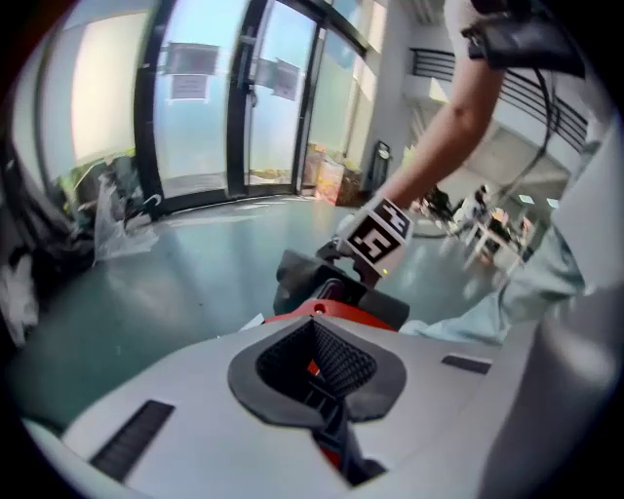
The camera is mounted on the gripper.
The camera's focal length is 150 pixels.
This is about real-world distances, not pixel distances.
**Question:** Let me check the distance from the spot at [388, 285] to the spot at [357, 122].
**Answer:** It's about 237.5 cm.

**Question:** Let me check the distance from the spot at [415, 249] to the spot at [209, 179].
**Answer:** It's about 212.1 cm.

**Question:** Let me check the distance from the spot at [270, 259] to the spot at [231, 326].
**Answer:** It's about 42.3 cm.

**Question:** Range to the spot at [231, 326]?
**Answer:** That's 49.1 cm.

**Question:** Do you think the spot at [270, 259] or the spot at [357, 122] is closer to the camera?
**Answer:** The spot at [270, 259] is closer.

